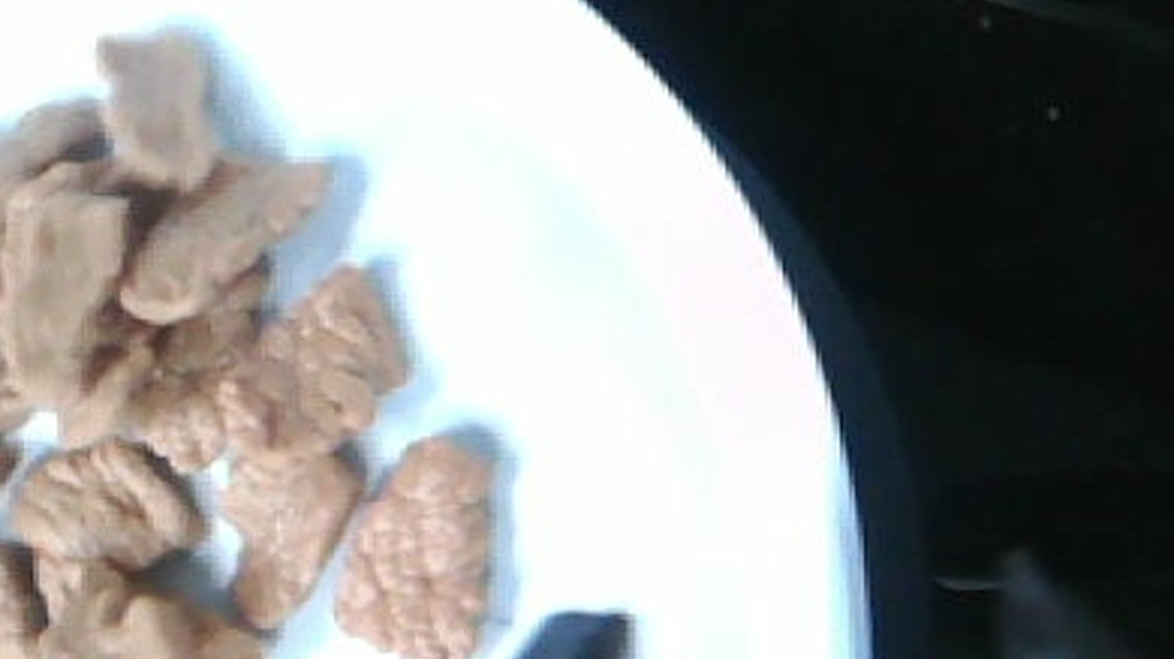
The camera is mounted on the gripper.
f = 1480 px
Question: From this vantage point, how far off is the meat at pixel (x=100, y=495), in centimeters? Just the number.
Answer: 17.8

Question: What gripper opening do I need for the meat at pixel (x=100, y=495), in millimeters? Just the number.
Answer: 13

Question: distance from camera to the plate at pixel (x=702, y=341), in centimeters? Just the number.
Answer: 14.2

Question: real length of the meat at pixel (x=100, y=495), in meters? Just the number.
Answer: 0.023

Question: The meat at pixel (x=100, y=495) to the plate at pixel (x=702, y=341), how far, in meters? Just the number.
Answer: 0.084

